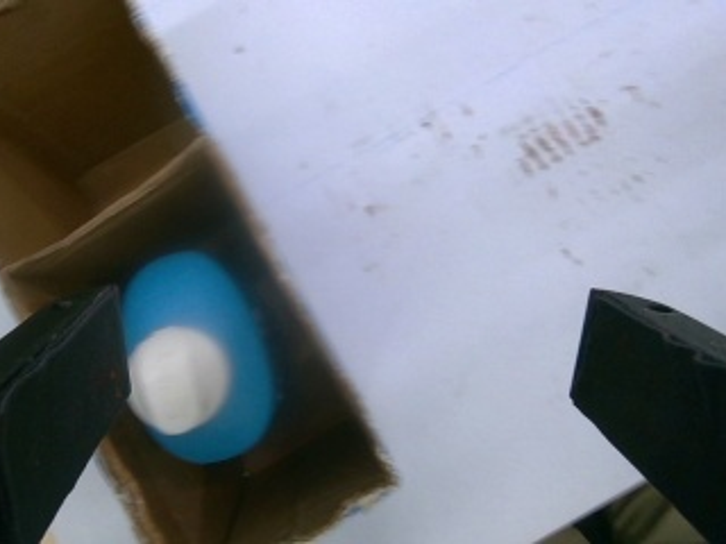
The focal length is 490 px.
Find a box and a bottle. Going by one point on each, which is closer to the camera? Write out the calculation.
Box: pixel (44, 125), depth ≈ 28.3 cm
Bottle: pixel (214, 304), depth ≈ 18.4 cm
Comparison: 18.4 < 28.3
Closer to the camera: bottle
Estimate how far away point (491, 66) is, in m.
0.36
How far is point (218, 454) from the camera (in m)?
0.18
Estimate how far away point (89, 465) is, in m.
0.34
